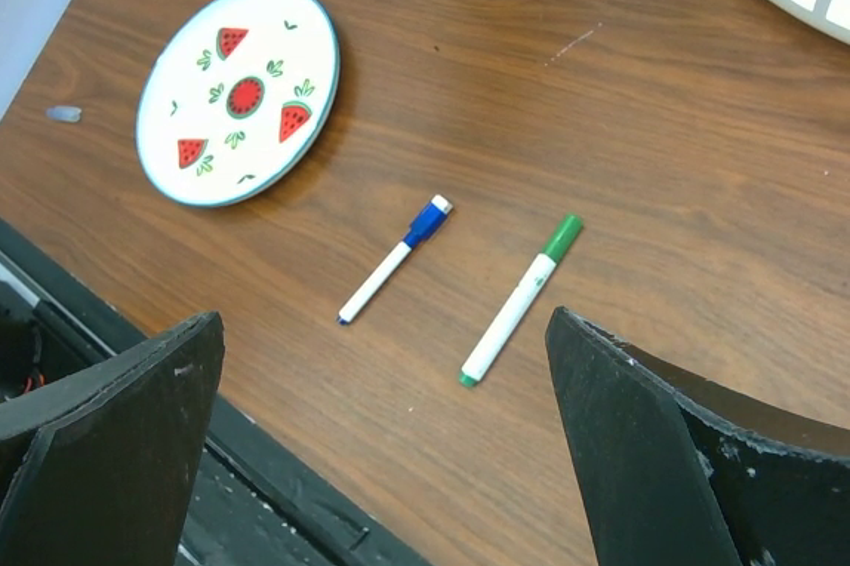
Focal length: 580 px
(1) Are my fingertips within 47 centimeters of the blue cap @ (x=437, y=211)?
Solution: yes
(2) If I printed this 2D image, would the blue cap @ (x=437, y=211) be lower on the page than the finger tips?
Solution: no
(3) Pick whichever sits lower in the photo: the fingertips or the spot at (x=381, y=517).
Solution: the spot at (x=381, y=517)
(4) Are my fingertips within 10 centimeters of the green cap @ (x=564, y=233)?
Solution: no
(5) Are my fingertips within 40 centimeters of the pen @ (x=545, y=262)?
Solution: yes
